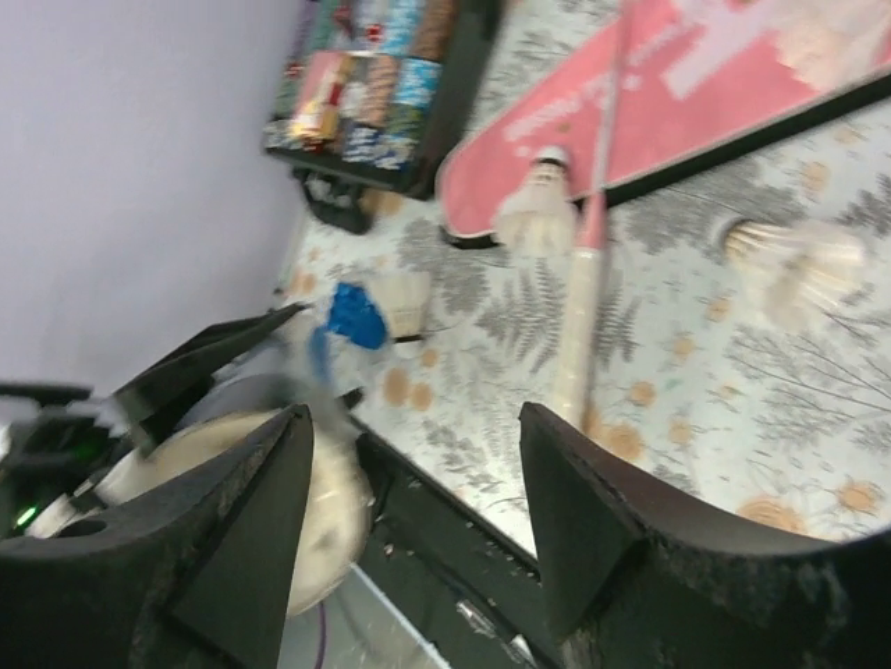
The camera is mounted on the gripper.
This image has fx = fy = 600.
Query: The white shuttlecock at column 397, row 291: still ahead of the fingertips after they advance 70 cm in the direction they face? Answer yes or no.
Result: No.
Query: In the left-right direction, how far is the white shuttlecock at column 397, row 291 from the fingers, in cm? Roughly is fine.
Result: Left 2 cm.
